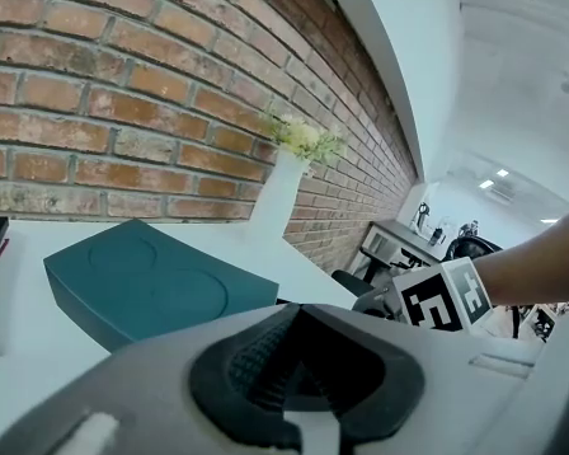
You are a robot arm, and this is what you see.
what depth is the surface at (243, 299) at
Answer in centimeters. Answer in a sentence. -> Along the camera's viewing axis, the surface at (243, 299) is 21.3 cm out.
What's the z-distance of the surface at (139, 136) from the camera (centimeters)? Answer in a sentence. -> From the lens, the surface at (139, 136) is about 28.0 cm away.
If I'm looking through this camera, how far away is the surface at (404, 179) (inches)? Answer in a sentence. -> The surface at (404, 179) lies at roughly 72.0 in from the camera.
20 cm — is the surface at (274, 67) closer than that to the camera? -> nope
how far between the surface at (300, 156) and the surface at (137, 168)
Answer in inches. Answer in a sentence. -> The straight-line distance between the surface at (300, 156) and the surface at (137, 168) is 12.7 in.
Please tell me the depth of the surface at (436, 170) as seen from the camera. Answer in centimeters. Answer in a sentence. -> The depth of the surface at (436, 170) is 218.3 cm.
